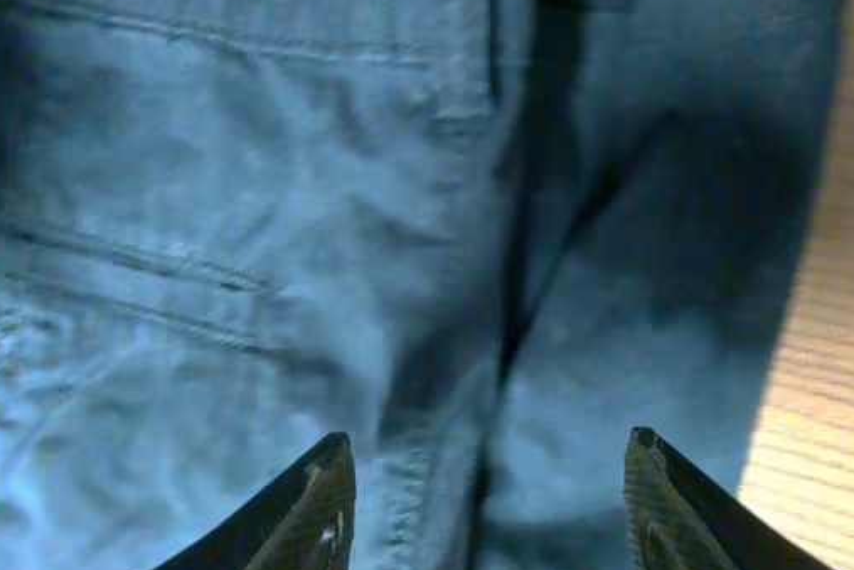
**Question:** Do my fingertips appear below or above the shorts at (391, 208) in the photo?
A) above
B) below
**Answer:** B

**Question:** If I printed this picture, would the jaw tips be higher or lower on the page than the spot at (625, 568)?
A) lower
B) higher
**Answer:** B

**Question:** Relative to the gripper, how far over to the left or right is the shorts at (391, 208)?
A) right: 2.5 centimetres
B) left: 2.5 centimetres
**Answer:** B

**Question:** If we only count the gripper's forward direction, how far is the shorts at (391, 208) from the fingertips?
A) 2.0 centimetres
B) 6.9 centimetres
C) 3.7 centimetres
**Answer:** B

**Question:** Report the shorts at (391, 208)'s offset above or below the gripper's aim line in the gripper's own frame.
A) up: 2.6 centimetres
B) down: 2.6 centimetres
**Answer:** A

